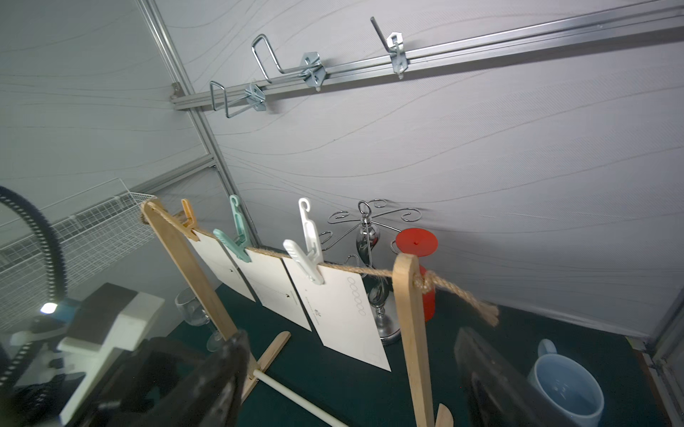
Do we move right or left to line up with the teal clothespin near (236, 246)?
Left.
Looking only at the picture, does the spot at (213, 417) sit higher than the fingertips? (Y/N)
N.
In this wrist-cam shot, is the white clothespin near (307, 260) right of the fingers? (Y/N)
N.
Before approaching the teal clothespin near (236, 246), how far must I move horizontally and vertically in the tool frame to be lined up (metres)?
0.140m left, then 0.081m down.
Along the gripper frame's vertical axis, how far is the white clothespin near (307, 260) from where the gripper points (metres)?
0.050m down.
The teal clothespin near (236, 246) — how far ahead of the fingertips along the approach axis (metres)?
0.177m.
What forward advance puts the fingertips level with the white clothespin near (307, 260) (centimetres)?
11.4cm.
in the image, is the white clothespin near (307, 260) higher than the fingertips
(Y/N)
Y.
